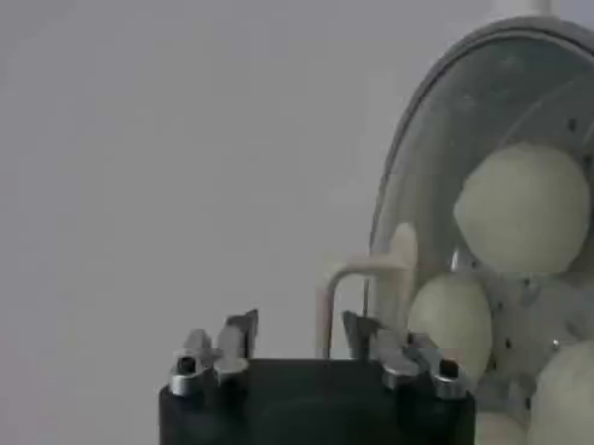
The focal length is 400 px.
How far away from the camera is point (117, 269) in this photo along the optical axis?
49.4 centimetres

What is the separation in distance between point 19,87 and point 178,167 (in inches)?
7.73

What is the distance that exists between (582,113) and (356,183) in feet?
0.957

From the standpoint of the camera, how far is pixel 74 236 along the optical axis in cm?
47.8

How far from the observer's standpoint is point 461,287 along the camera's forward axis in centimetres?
30.0

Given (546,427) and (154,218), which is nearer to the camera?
(546,427)

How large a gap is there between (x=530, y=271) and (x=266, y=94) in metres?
0.338

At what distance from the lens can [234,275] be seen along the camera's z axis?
0.501m

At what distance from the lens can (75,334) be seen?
503 millimetres

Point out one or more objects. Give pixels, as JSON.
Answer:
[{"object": "glass cover", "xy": [434, 157]}]

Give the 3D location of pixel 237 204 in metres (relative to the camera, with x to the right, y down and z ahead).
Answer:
(-0.072, -0.021, 0.486)

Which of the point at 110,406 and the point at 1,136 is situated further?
the point at 110,406

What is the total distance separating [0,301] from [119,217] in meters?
0.179

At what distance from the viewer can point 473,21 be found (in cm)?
46.6

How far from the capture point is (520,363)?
252mm

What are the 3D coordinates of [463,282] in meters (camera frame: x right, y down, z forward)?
(0.125, 0.045, 0.302)

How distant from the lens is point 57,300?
489 millimetres
